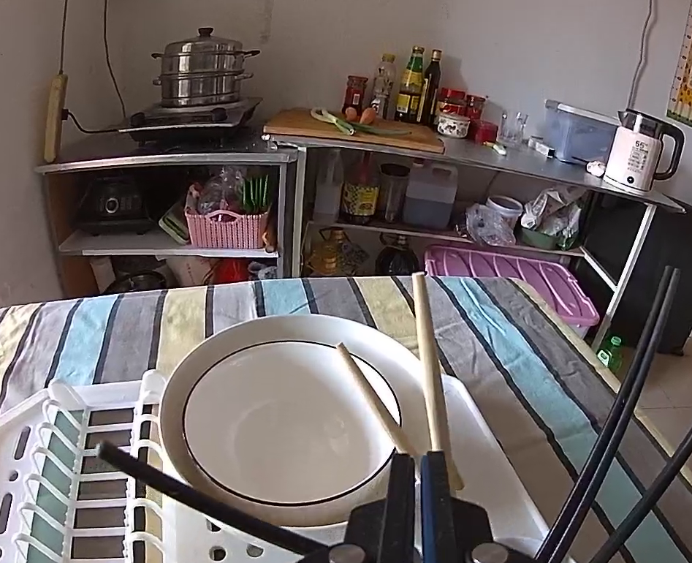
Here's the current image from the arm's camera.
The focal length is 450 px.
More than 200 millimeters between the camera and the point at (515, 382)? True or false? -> True.
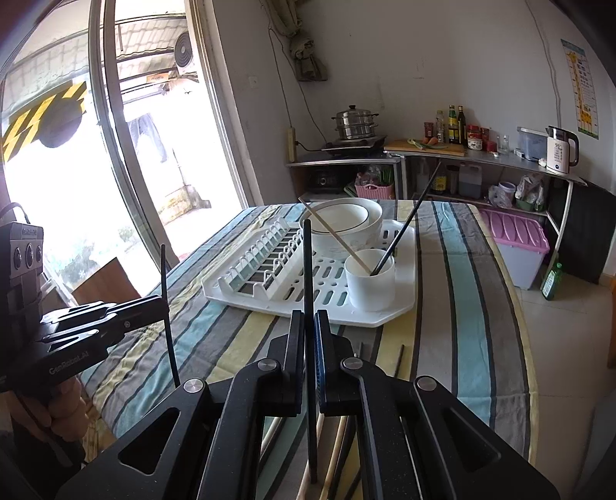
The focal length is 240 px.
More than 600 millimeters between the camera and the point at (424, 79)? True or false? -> True.
